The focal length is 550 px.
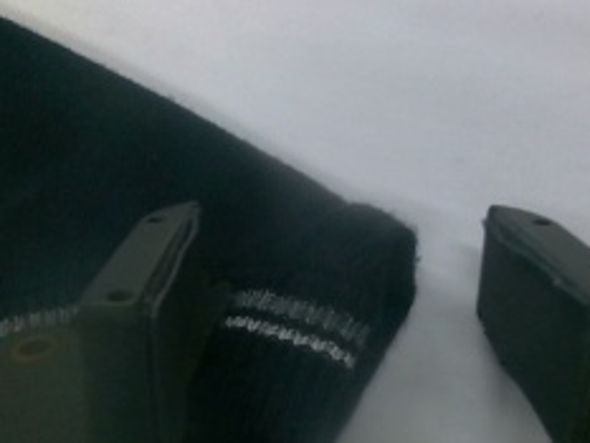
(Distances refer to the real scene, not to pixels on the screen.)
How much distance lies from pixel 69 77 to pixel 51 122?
1.4 cm

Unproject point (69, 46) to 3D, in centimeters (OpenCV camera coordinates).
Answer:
(-6.3, -4.9, 15.1)

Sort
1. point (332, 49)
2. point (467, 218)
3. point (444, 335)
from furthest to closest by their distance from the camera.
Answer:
point (332, 49) > point (467, 218) > point (444, 335)

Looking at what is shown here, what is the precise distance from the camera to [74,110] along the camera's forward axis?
145 millimetres

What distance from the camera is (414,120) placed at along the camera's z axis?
0.131 meters

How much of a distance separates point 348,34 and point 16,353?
11.1 centimetres

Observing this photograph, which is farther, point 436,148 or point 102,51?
point 102,51

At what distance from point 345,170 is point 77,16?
95 mm

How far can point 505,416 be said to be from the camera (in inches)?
4.11

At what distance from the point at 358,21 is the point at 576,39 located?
0.176ft

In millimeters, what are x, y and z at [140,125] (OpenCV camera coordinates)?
(-38, -24, 136)

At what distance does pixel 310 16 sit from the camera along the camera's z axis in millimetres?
147

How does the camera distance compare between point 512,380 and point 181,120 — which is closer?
point 512,380

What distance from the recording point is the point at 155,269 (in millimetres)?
79

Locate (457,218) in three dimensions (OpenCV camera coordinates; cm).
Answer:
(3.5, -0.1, 11.9)

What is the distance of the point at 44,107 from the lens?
0.487 ft

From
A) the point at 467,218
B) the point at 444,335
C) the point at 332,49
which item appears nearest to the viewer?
the point at 444,335

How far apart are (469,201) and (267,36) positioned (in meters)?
0.069

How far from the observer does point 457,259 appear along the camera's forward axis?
0.320 ft

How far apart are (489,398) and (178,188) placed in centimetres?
7.9

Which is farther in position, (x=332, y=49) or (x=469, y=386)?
(x=332, y=49)

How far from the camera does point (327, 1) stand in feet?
0.486

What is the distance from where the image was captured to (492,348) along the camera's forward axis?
0.095 meters
